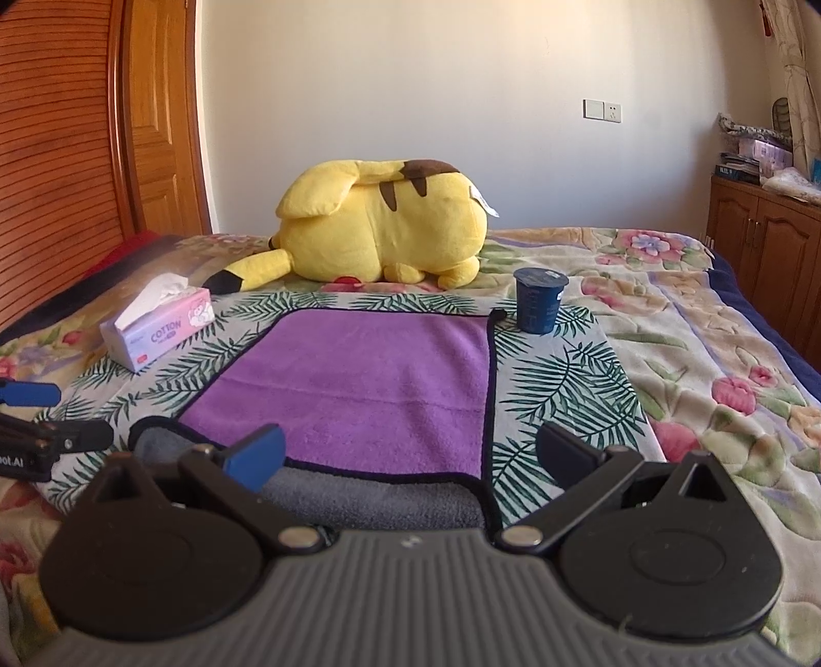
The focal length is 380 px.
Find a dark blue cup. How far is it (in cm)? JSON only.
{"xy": [540, 288], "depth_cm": 41.6}
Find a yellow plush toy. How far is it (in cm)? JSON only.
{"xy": [400, 221], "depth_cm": 62.5}
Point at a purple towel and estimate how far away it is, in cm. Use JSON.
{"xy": [366, 392], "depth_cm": 34.8}
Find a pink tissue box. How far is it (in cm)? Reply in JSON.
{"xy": [160, 330], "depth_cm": 41.2}
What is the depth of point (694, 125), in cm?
113.6
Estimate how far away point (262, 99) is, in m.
1.45
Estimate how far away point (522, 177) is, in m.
1.46
